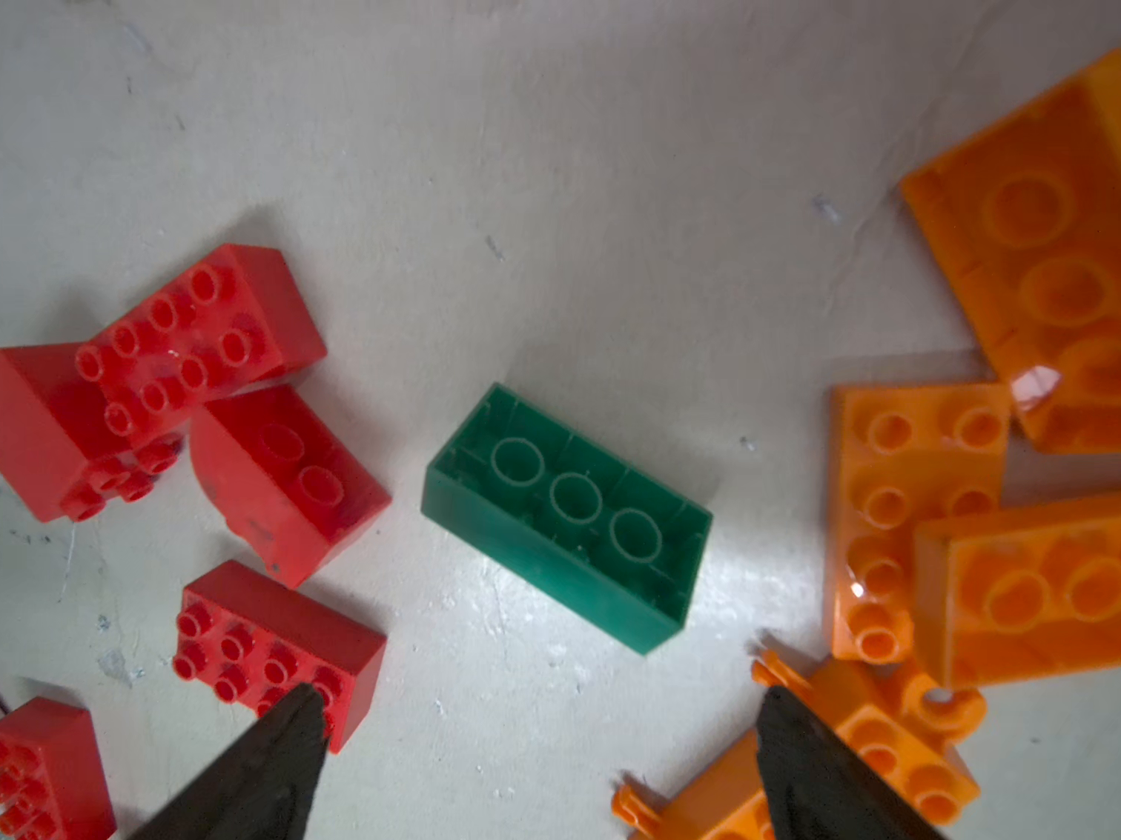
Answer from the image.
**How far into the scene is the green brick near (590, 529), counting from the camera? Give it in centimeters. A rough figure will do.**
12 cm

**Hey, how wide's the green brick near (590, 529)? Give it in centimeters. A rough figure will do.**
4 cm

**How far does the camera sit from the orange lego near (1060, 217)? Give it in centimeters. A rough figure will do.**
9 cm

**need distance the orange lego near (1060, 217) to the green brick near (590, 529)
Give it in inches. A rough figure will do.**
4 in

